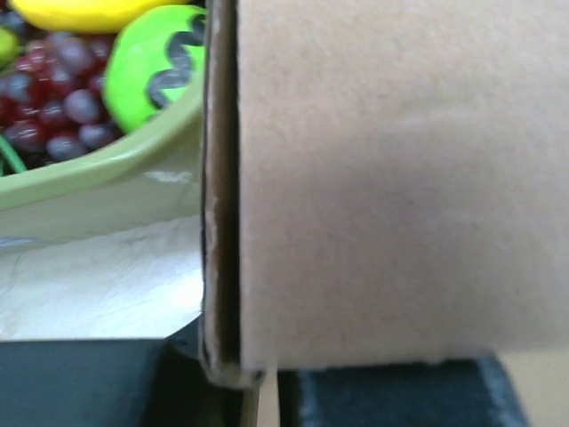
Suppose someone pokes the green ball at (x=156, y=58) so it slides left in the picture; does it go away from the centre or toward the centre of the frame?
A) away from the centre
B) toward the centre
A)
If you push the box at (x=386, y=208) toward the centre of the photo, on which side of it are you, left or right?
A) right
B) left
A)
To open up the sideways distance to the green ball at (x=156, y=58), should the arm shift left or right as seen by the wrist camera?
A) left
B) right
B)
